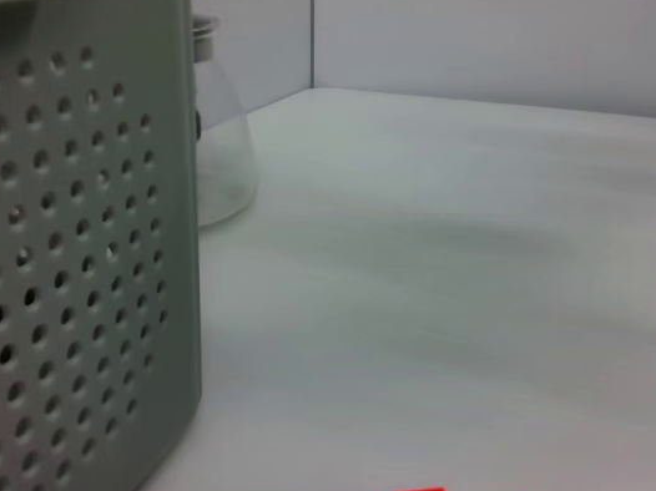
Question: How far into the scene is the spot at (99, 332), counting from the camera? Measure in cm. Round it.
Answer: 20

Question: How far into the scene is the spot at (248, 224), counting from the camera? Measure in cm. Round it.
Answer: 47

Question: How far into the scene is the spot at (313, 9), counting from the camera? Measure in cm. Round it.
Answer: 81

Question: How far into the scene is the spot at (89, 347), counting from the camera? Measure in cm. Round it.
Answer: 20

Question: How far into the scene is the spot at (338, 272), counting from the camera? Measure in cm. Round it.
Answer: 41

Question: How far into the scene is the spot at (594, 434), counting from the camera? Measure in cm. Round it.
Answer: 28

